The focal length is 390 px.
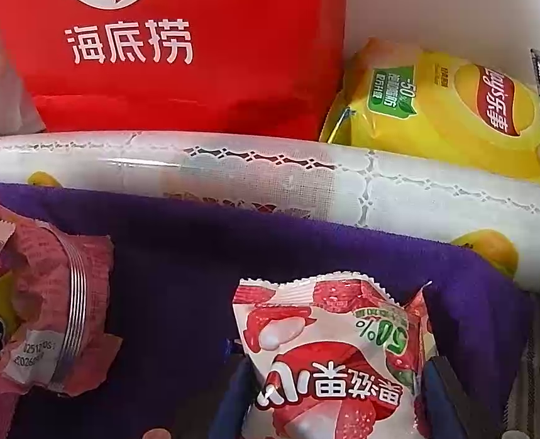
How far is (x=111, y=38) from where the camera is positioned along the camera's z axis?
0.193m

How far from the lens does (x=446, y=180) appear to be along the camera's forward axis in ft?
0.546

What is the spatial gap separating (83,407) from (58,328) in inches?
1.92

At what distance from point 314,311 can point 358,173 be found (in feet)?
0.262

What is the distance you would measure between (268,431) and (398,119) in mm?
174

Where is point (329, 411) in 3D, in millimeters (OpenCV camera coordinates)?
(14, 50, 92)

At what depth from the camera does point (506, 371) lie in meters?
0.132

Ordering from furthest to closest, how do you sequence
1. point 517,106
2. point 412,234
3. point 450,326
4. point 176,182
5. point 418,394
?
point 517,106
point 176,182
point 412,234
point 450,326
point 418,394

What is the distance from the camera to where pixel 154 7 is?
0.561ft

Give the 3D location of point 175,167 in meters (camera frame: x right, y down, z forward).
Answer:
(-0.047, -0.026, 0.186)

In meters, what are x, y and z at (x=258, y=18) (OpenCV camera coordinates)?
(-0.009, -0.093, 0.163)

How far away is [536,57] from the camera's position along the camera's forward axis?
212mm

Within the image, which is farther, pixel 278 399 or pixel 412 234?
pixel 412 234

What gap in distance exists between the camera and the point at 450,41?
24.7 cm

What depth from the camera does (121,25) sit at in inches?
7.27

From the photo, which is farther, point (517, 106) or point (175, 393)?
point (517, 106)

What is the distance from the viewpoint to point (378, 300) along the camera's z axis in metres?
0.117

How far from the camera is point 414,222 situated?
16.4cm

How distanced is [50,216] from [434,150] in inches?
8.89

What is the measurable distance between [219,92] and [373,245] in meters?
0.116

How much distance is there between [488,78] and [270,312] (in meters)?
0.223

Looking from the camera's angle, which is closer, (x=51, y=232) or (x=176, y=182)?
(x=51, y=232)

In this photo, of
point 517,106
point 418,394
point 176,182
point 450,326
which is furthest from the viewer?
point 517,106
